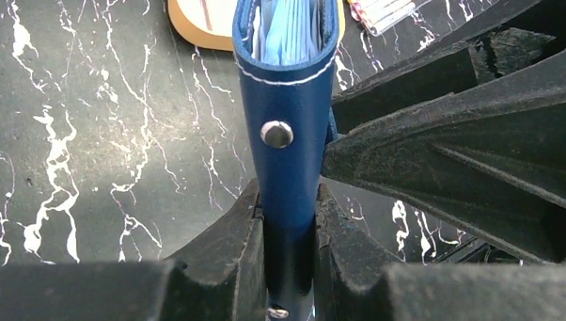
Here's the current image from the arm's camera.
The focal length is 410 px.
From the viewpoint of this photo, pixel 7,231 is 317 millimetres away.
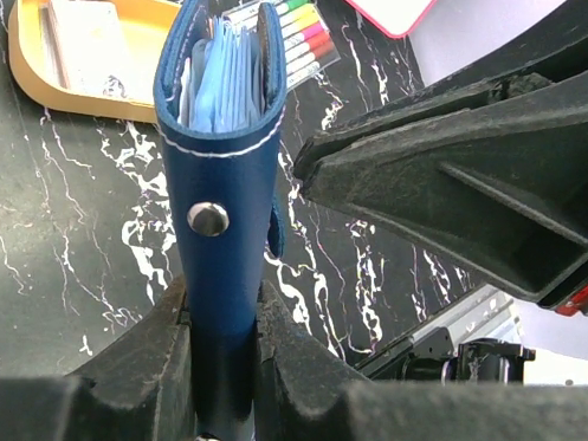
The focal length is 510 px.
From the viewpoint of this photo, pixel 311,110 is 602 millimetres away.
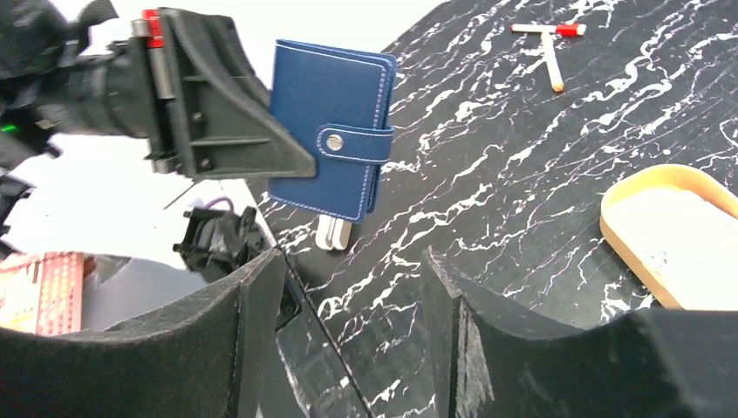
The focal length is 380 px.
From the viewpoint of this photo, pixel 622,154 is 447 millimetres away.
